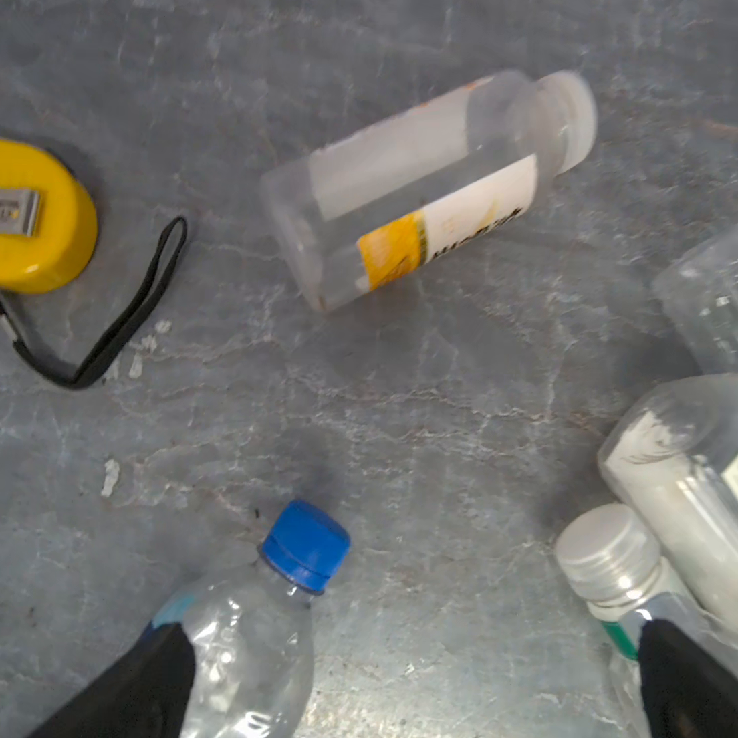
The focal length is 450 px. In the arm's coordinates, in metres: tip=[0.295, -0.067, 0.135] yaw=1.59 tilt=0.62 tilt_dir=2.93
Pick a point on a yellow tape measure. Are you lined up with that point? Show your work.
Yellow tape measure: at (11, 216)
Where the gripper would land if it went straight down: (361, 544)
Gap right in the picture: about -0.148 m
Gap up in the picture: about 0.132 m
Picture right, in the arm's axes = (cos(yaw), sin(yaw)) = (cos(1.59), sin(1.59)) = (-0.019, 1.000)
Picture up, in the arm's axes = (-sin(yaw), cos(yaw)) = (-1.000, -0.019)
Move = gap right * picture right + gap up * picture up = -0.148 * (-0.019, 1.000) + 0.132 * (-1.000, -0.019) = (-0.129, -0.151) m
Goal = tip + move = (0.295, -0.067) + (-0.129, -0.151) = (0.166, -0.218) m
Length of the move = sqrt((-0.129)^2 + (-0.151)^2) = 0.199 m
Lined up (within 0.02 m)? 0.199 >= 0.02, so no
